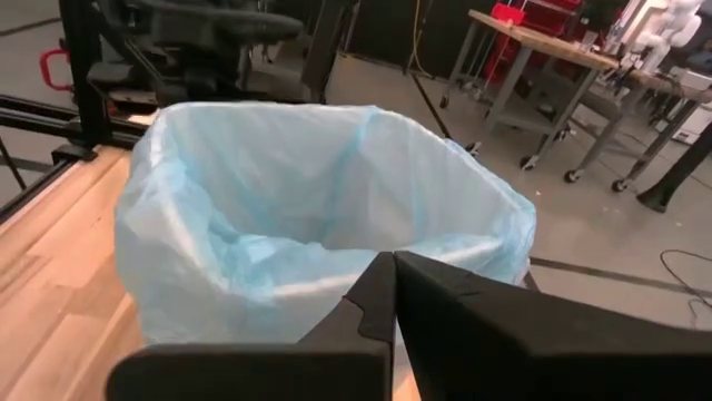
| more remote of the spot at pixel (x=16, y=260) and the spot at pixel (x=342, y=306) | the spot at pixel (x=16, y=260) |
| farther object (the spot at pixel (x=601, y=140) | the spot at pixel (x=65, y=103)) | the spot at pixel (x=601, y=140) |
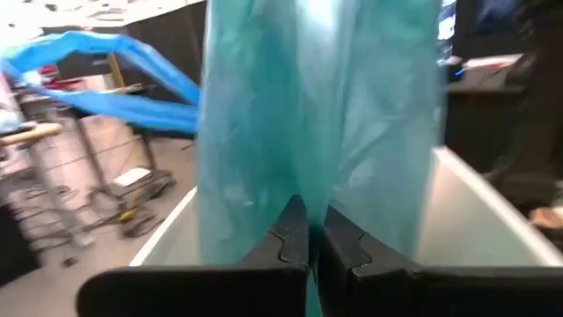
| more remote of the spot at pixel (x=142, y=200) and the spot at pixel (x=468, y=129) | the spot at pixel (x=142, y=200) |
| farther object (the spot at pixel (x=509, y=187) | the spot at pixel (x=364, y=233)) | the spot at pixel (x=509, y=187) |
